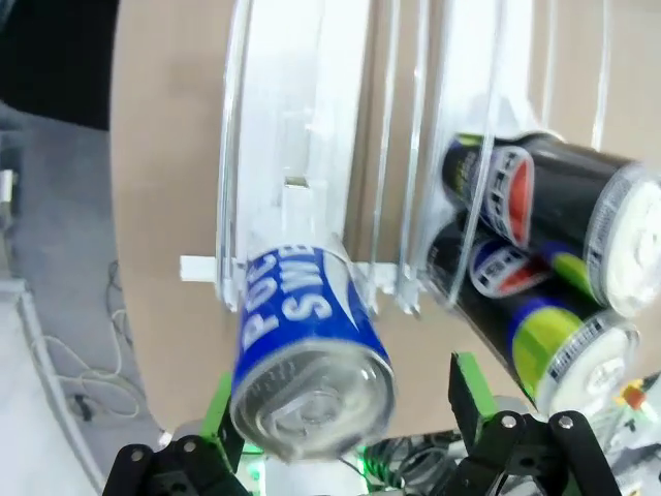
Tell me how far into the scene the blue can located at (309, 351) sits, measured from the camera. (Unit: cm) 9.7 cm
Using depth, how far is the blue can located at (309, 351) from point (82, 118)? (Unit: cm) 76.8 cm
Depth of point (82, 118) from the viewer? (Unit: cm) 60.3 cm
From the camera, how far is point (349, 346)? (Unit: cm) 9.8 cm
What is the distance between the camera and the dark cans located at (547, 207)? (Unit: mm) 127 mm
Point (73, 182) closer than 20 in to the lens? no
